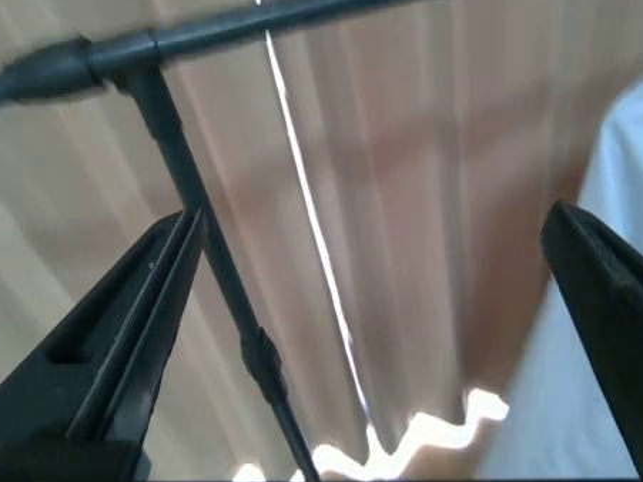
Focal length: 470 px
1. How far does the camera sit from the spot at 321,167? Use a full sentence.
The spot at 321,167 appears at a camera distance of 55.4 centimetres.
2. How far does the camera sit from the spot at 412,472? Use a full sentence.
The spot at 412,472 appears at a camera distance of 106.3 centimetres.
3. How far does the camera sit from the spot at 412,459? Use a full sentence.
The spot at 412,459 appears at a camera distance of 106.4 centimetres.
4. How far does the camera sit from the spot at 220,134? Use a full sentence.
The spot at 220,134 appears at a camera distance of 50.6 centimetres.
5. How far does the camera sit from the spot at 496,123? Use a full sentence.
The spot at 496,123 appears at a camera distance of 58.0 centimetres.
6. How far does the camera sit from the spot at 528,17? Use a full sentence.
The spot at 528,17 appears at a camera distance of 50.9 centimetres.
